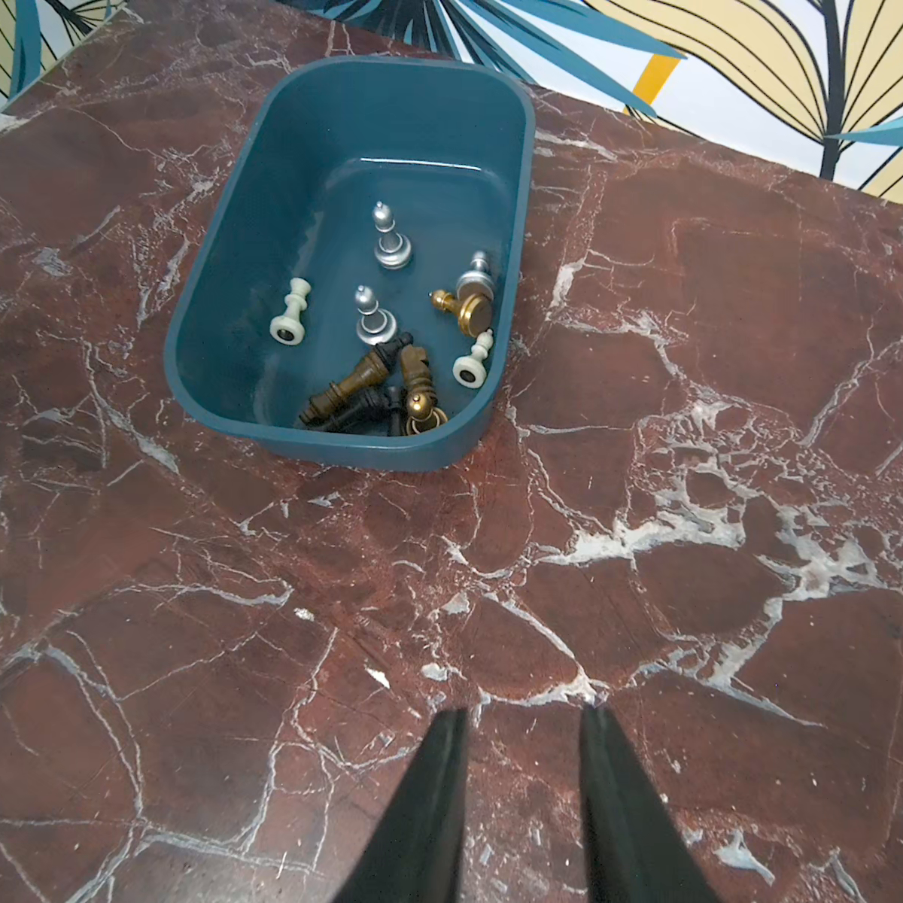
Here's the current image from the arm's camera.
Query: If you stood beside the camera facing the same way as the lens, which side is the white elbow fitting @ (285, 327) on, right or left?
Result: Left.
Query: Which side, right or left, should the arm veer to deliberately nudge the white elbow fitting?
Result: Left.
